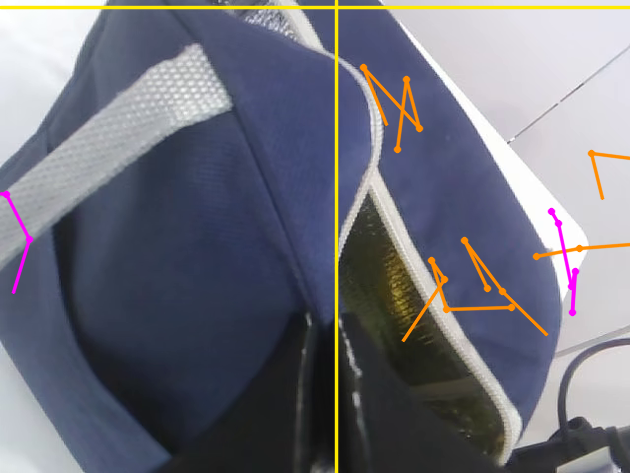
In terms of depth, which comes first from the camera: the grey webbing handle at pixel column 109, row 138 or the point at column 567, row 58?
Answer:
the grey webbing handle at pixel column 109, row 138
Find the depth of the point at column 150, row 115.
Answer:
10.4 centimeters
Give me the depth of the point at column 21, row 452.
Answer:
24.5 centimeters
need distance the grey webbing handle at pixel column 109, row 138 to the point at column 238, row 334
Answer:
5.4 centimeters
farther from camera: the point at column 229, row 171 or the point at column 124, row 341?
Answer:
the point at column 124, row 341
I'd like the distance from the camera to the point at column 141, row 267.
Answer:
12.9 centimeters
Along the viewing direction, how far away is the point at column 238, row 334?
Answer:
11.9 centimeters
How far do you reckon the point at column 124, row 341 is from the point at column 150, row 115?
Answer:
7.3 centimeters
